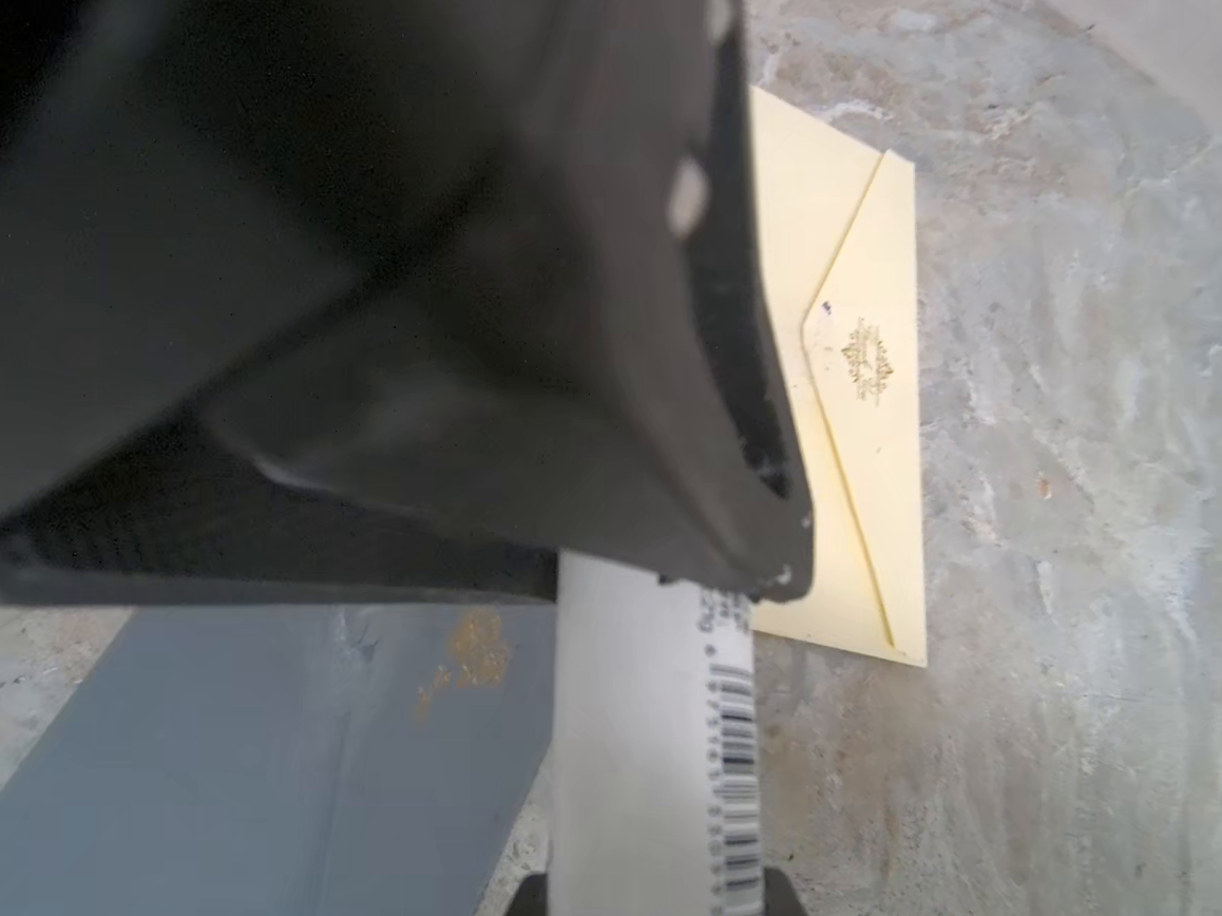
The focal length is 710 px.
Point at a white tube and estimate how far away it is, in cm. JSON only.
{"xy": [635, 759], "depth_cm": 7.7}
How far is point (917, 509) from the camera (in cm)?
27.5
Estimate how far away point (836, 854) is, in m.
0.229
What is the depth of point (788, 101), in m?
0.322
